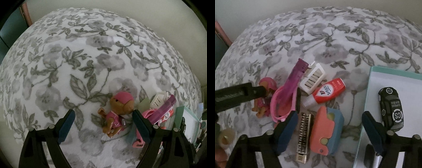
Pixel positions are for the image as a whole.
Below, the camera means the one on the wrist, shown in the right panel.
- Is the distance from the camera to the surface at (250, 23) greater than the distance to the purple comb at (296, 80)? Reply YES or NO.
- YES.
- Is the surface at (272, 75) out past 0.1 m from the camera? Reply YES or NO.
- YES.
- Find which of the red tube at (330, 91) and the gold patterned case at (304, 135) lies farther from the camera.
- The red tube.
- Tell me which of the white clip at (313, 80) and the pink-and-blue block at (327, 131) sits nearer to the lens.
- The pink-and-blue block.
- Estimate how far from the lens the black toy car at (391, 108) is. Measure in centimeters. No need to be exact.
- 11 cm.
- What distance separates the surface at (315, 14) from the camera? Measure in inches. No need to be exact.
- 13 in.
